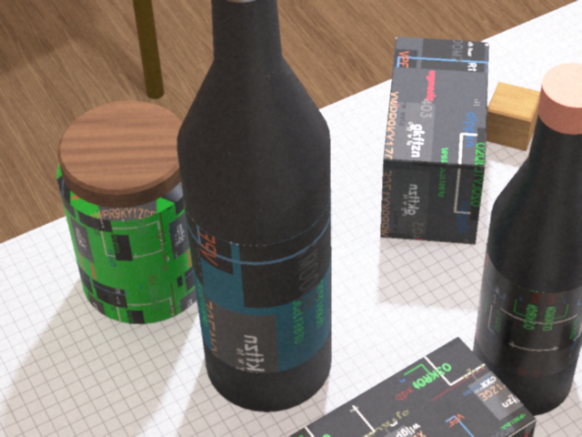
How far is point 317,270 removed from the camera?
2.221ft

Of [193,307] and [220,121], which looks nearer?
[220,121]

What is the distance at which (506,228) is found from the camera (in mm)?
646

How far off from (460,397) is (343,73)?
4.636 feet

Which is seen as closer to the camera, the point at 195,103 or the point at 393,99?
the point at 195,103

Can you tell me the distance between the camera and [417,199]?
0.80 m

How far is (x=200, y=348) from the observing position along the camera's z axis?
782mm

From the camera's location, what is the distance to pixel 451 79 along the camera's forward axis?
0.82 m

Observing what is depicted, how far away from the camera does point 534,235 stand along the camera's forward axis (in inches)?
25.04

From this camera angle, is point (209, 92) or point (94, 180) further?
point (94, 180)

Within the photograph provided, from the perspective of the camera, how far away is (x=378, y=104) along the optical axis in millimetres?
918

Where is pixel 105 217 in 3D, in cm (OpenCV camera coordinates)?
(-10.3, -0.1, 71.7)

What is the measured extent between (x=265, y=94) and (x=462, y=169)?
22.2cm

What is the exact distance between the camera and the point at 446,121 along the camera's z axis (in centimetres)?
80.0

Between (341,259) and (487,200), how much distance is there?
109mm

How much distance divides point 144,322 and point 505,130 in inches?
10.98

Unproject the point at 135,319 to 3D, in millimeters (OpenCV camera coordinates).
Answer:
(-95, 61, 784)
